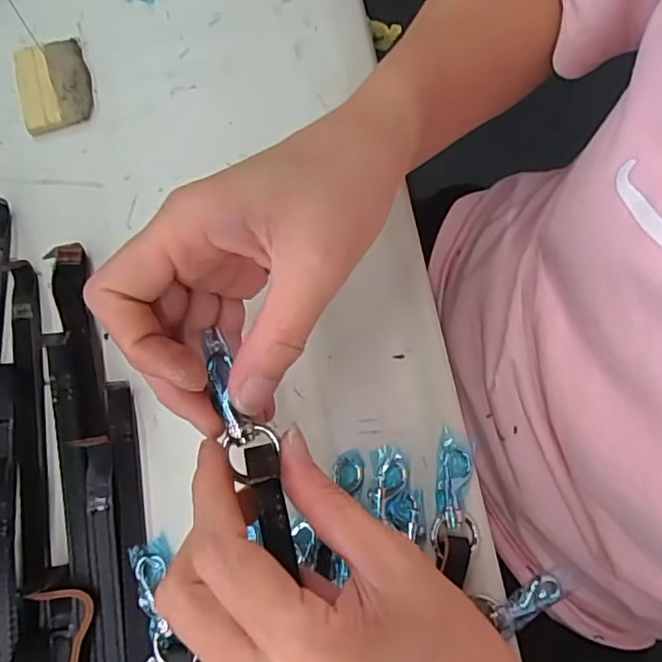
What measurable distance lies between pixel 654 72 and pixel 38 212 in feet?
1.013

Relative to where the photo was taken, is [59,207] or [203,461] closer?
[203,461]

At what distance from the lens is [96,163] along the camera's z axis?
1.045ft

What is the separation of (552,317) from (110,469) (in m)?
0.238

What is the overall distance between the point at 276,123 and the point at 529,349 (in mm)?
193

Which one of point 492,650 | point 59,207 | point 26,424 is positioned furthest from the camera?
point 59,207

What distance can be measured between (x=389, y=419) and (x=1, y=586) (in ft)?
0.619

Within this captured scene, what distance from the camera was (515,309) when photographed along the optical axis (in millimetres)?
344

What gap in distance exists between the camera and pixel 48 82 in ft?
1.067

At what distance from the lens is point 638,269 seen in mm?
235

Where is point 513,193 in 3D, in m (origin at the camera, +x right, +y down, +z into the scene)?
(0.135, -0.101, 0.422)

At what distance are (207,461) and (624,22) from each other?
0.939ft

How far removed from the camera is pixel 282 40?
34.1cm

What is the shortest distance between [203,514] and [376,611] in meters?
0.062

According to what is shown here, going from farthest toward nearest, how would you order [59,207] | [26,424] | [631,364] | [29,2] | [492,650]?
[29,2] → [59,207] → [26,424] → [631,364] → [492,650]

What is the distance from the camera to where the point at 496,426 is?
34.7 cm

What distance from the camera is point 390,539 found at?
0.192m

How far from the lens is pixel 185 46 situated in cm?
33.9

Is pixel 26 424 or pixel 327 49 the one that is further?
pixel 327 49

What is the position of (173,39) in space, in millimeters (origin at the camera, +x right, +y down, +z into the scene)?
(-94, -173, 340)

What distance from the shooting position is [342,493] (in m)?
0.200

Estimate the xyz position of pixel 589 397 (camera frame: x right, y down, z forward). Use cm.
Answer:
(12.8, 3.3, 27.9)
